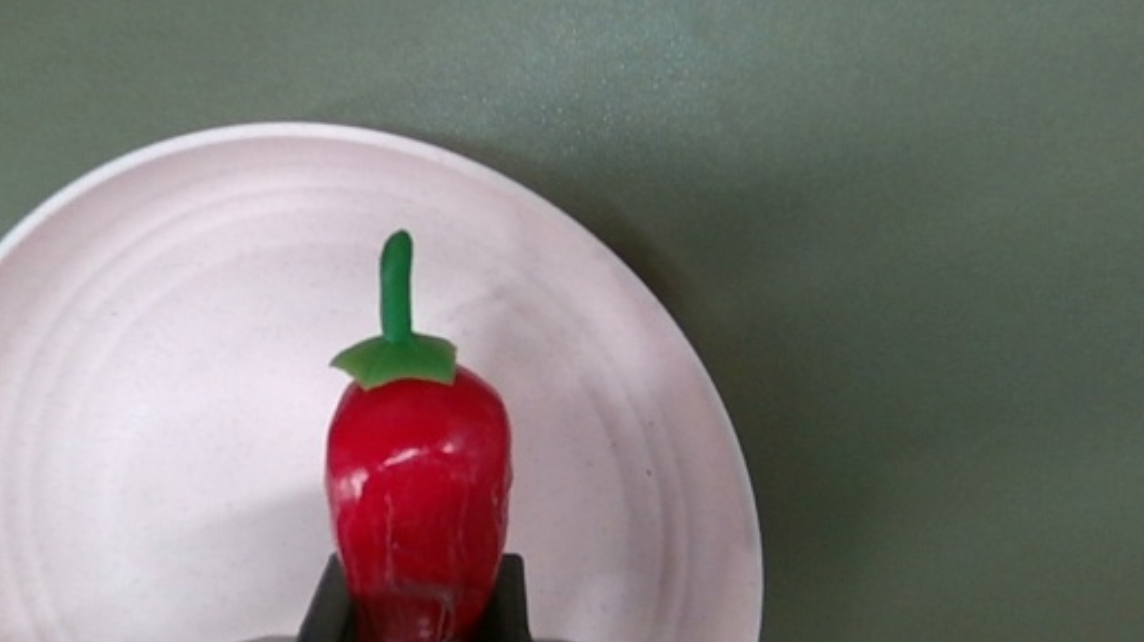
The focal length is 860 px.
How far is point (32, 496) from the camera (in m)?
0.214
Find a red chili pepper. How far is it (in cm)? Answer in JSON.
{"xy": [418, 436], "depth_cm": 13.0}
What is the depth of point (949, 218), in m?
0.187
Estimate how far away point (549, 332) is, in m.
0.190
